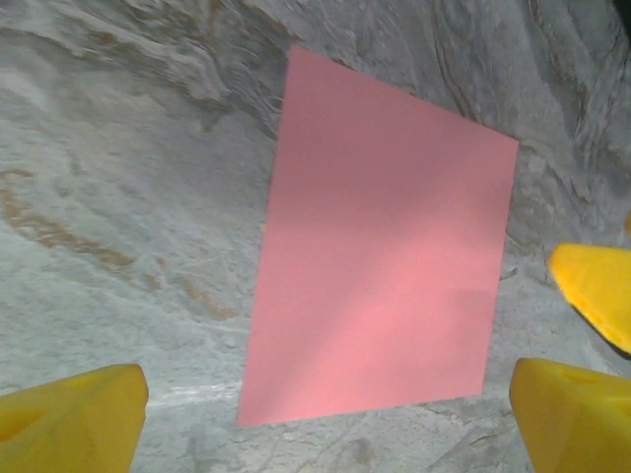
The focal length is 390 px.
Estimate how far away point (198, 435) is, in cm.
18.6
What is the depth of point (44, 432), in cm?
6.3
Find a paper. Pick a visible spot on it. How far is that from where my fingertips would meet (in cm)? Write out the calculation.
Where the fingertips would meet: pixel (325, 382), depth ≈ 9.3 cm
Paper: pixel (390, 191), depth ≈ 23.6 cm
Ahead = object depth - fingertip depth = 23.6 - 9.3 = 14.3 cm
Right of the fingertips ≈ 4.2 cm
Down from the fingertips ≈ -6.3 cm
Distance = √(ahead² + right² + down²) = √(14.3² + 4.2² + (-6.3)²) = 16.2 cm
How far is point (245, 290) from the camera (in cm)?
19.3
